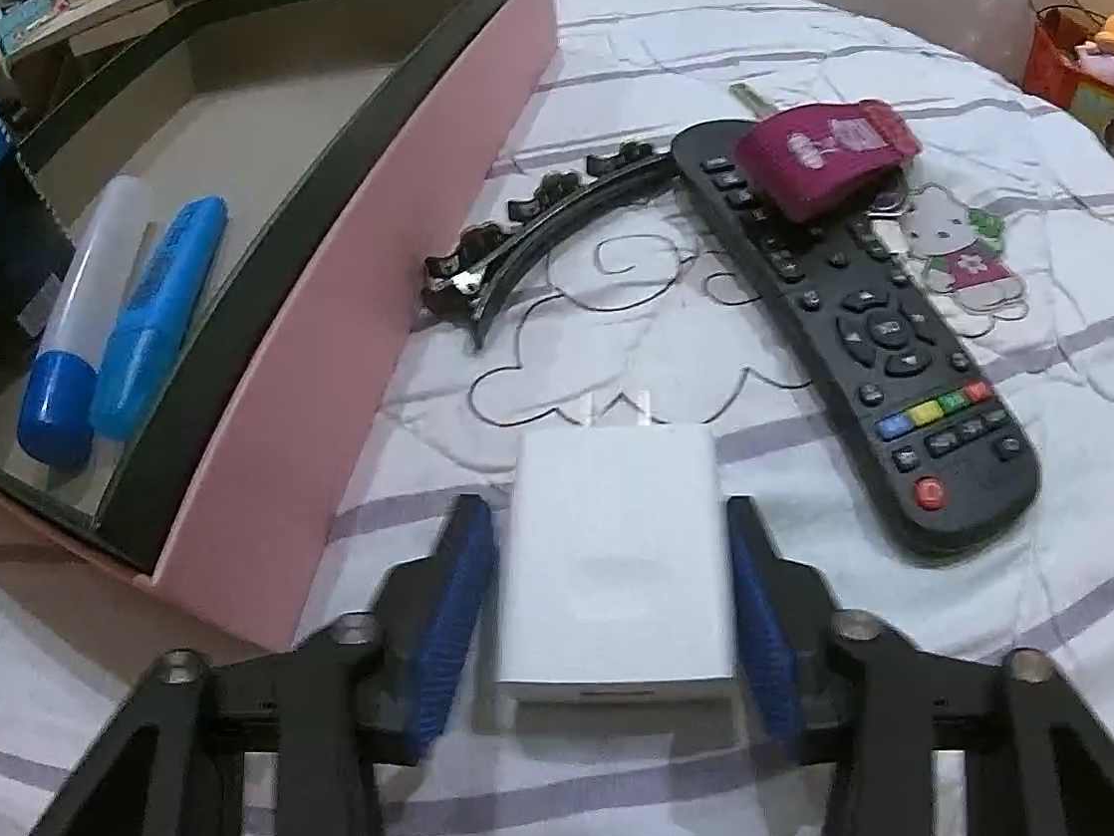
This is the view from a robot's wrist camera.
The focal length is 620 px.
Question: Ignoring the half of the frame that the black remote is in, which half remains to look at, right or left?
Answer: left

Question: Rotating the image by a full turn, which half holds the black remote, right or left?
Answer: right

